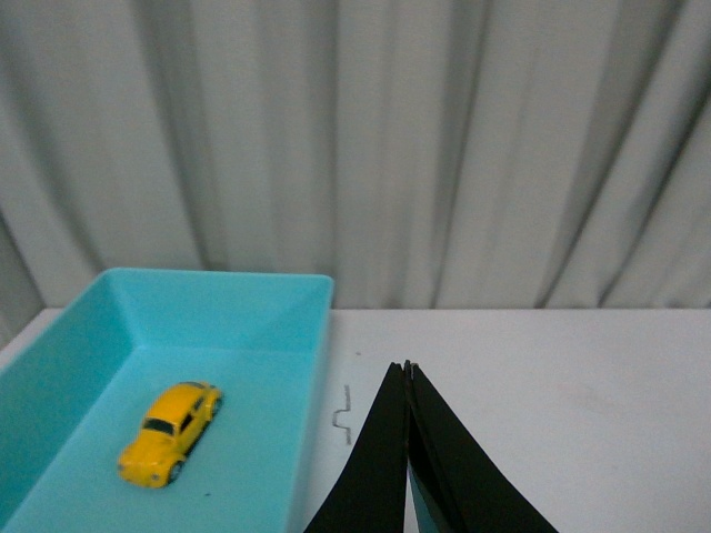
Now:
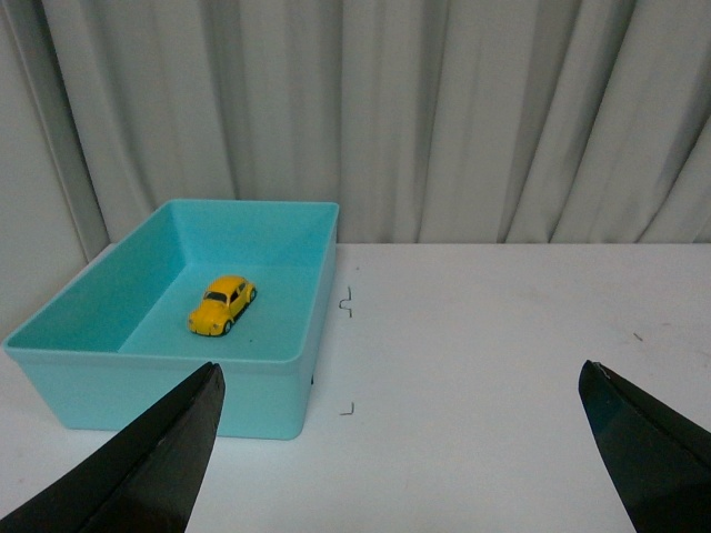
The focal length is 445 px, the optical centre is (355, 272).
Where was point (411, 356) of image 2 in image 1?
hidden
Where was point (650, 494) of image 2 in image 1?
on the gripper
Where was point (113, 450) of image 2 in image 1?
on the gripper
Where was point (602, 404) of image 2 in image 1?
on the gripper
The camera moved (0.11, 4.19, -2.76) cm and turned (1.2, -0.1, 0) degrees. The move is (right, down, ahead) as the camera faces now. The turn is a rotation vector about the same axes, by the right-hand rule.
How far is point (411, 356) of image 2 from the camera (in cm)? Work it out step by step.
Match in image 1: hidden, so can't triangulate
Estimated depth ~ 48.8 cm
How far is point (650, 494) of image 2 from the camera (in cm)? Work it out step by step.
Match in image 1: it moves with the camera, so can't triangulate
Estimated depth ~ 8.0 cm
